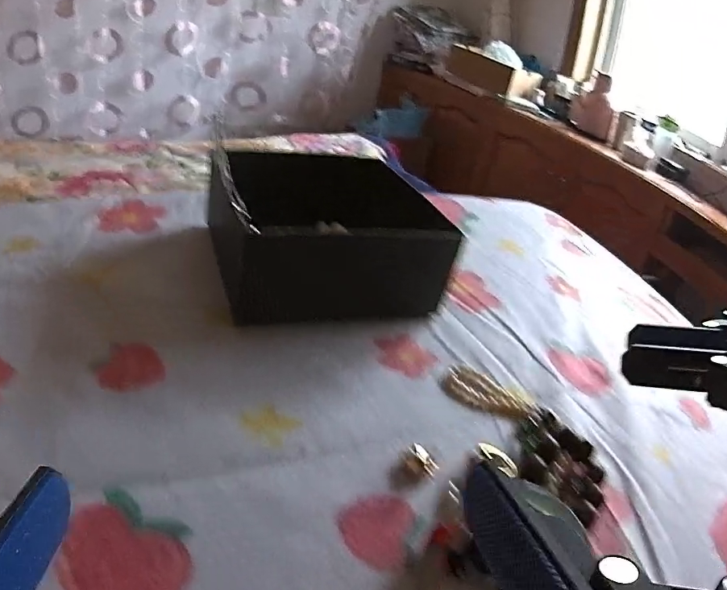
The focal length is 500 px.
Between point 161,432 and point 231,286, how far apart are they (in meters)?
0.093

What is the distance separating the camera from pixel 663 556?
18.5 centimetres

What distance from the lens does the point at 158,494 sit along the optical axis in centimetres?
16.1

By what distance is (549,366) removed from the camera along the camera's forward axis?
0.292m

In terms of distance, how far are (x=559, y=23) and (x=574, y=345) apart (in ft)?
6.718

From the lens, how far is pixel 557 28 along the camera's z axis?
1.822m

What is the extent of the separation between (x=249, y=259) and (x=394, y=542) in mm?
143

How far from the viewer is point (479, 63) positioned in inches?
70.28

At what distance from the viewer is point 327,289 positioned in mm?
261

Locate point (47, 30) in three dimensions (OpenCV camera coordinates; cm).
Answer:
(-115.0, -106.9, 142.5)

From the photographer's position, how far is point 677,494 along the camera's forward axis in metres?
0.221

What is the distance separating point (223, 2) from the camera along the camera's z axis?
173.4 centimetres

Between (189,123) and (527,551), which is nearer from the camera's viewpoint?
(527,551)

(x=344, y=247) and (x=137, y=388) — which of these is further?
(x=344, y=247)

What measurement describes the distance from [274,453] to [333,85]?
220.2 cm

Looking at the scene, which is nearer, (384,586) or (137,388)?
(384,586)

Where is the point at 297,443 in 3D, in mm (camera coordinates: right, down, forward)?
(-27, 62, 200)
